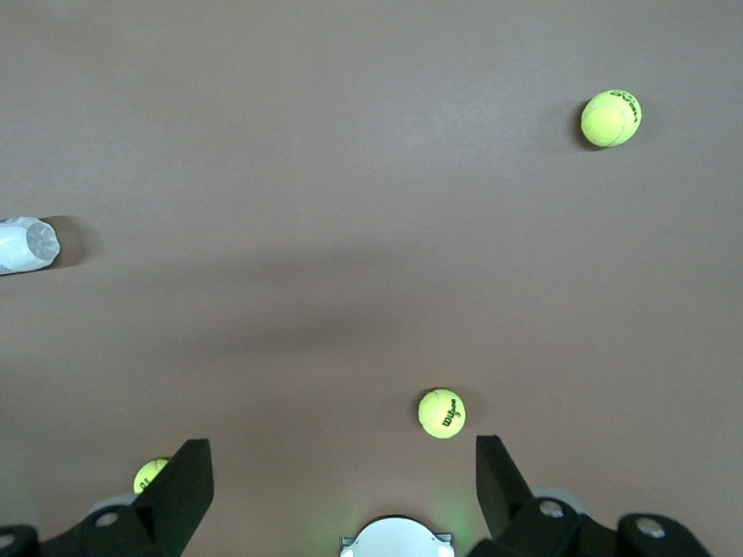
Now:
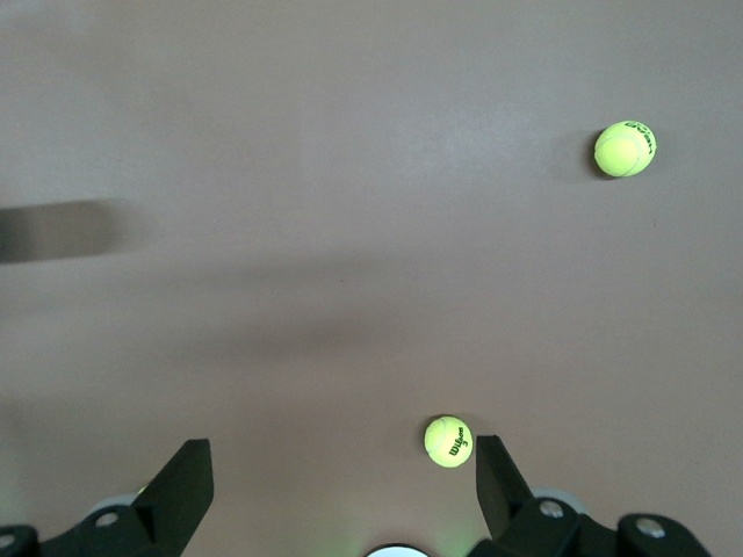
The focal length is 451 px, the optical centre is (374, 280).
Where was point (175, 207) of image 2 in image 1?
[167, 187]
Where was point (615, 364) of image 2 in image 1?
[605, 335]
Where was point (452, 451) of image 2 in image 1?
[445, 422]
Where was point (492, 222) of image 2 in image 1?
[481, 195]
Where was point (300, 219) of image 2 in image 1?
[290, 197]
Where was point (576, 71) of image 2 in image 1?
[561, 41]
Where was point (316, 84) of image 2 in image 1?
[302, 60]
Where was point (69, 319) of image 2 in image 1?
[66, 302]
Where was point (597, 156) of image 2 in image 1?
[583, 126]
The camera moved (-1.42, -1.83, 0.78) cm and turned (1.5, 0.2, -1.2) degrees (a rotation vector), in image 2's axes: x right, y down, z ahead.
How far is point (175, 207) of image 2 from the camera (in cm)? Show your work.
Same point in image 1: (167, 187)
Lens distortion: small
Corrected for the turn = (167, 187) rotated by (-1.5, -0.2, 1.2) degrees = (168, 195)
Disparity in y = 195 - 207 = -12 px
Pixels from centre = 195 - 280 = -85 px
Depth = (focal length * move down - pixels from centre * move ahead) / disparity = (451 * (-1.83) - (-85) * 0.78) / (-12) = (-825.33 - (-66.3)) / (-12) = -759.03 / (-12) = 63.3 cm
